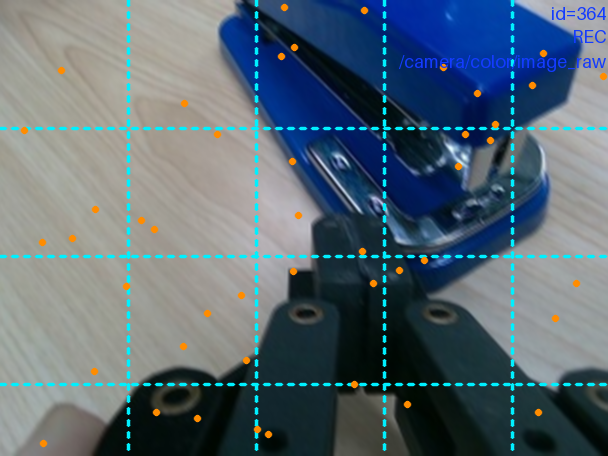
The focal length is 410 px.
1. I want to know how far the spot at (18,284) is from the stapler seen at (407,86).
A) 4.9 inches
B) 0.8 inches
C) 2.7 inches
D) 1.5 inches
A
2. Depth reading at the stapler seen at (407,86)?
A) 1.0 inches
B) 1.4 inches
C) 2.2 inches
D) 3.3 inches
D
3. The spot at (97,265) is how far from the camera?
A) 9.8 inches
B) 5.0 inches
B
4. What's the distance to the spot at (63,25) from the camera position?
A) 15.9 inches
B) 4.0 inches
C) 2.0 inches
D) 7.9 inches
D
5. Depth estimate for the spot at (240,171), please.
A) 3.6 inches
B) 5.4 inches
B
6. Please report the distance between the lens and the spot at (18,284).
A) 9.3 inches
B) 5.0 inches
B
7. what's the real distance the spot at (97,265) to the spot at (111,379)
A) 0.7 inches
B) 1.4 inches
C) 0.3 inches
B
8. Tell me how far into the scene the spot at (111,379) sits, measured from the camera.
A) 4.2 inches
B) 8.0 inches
A
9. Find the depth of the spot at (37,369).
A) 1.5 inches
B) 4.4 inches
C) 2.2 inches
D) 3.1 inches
B
